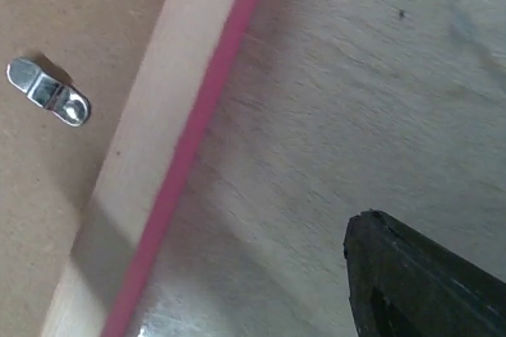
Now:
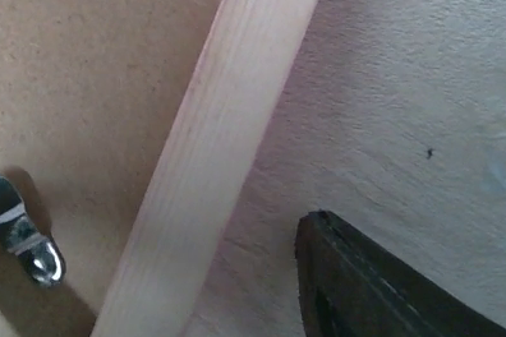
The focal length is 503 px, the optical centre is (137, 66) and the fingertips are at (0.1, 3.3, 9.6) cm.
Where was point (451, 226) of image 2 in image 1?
[421, 76]
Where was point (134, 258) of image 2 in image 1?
[140, 84]
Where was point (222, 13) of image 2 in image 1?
out of view
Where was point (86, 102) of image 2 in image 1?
out of view
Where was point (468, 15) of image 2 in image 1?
out of view
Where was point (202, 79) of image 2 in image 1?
out of view
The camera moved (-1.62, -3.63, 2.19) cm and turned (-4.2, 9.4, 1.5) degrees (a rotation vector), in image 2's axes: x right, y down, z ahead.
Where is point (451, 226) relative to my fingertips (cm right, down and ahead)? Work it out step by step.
Same point in image 1: (421, 76)
Lens distortion: small
With the camera's turn undone = (421, 76) rotated by (4.2, -9.4, -1.5) degrees = (321, 34)
Parallax in y = 34 - 226 = -192 px
Pixels from centre = 34 - 66 = -32 px
Depth = (focal length * move down - pixels from centre * move ahead) / parallax = (503 * (-3.63) - (-32) * 2.19) / (-192) = (-1825.89 - (-70.08)) / (-192) = -1755.81 / (-192) = 9.1 cm
Right of the camera = (x - centre x) * depth / focal length = (451 - 137) * 9.1 / 503 = 5.7 cm
Down from the camera = (y - centre y) * depth / focal length = (226 - 66) * 9.1 / 503 = 2.9 cm
From the fingertips = (right, down, depth) - fingertips = (5.7, 2.9, 9.1) - (0.1, 3.3, 9.6) = (5.6, -0.4, -0.5) cm
If I closed now, would that point be between the fingertips? no
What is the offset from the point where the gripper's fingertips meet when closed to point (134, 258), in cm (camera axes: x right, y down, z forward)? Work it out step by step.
Same point in image 1: (140, 84)
Lens distortion: small
With the camera's turn undone = (140, 84) rotated by (4.2, -9.4, -1.5) degrees = (57, 48)
Parallax in y = 48 - 258 = -210 px
Pixels from centre = 48 - 66 = -18 px
Depth = (focal length * move down - pixels from centre * move ahead) / parallax = (503 * (-3.63) - (-18) * 2.19) / (-210) = (-1825.89 - (-39.42)) / (-210) = -1786.47 / (-210) = 8.5 cm
Right of the camera = (x - centre x) * depth / focal length = (134 - 137) * 8.5 / 503 = -0.1 cm
Down from the camera = (y - centre y) * depth / focal length = (258 - 66) * 8.5 / 503 = 3.2 cm
From the fingertips = (right, down, depth) - fingertips = (-0.1, 3.2, 8.5) - (0.1, 3.3, 9.6) = (-0.2, -0.1, -1.1) cm
If I closed now, would that point be between the fingertips? yes
